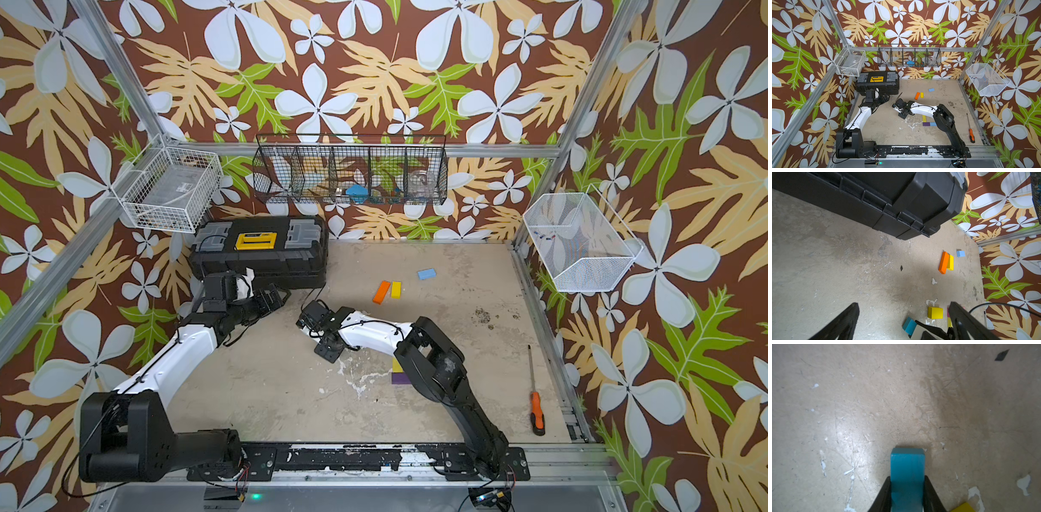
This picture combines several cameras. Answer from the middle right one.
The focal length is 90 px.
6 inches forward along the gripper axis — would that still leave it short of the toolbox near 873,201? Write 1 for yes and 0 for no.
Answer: 0
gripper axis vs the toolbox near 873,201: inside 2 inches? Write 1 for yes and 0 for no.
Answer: 0
